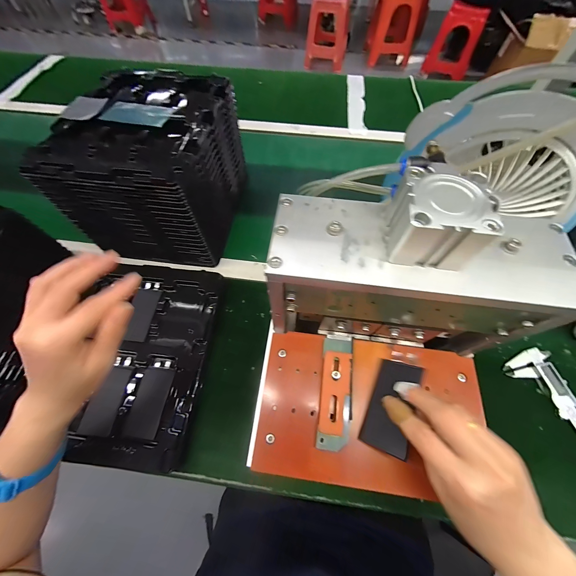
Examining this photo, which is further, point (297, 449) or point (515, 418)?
point (515, 418)

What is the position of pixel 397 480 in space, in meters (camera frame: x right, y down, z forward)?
(0.103, 0.180, 0.233)

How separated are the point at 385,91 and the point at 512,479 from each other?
904 millimetres

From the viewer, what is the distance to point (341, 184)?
0.664ft

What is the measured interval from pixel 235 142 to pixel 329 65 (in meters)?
2.422

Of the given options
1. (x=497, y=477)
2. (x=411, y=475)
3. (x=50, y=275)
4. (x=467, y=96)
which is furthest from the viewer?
(x=467, y=96)

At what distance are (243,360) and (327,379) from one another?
0.179 metres

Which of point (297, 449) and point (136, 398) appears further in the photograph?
point (136, 398)

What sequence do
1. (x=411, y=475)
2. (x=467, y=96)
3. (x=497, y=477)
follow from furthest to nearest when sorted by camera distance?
(x=467, y=96)
(x=411, y=475)
(x=497, y=477)

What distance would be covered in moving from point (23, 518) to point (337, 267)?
1.320 feet

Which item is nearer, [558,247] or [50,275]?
[558,247]

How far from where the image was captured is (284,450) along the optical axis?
0.245m

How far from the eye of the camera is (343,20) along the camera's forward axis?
1.904 meters

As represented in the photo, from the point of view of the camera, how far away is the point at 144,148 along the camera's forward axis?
0.339 meters

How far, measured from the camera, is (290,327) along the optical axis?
0.303m

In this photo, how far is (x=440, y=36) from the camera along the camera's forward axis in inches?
75.58

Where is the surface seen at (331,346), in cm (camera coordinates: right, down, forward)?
(4.9, 6.6, 28.0)

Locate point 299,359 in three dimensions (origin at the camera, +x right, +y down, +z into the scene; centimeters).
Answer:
(1.4, 8.2, 28.4)

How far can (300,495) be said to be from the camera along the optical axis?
32.2cm

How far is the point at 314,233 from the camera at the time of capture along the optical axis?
0.195 meters

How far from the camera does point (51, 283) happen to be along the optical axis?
0.207 metres

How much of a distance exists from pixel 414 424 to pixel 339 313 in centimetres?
11.1

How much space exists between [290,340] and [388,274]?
0.150m
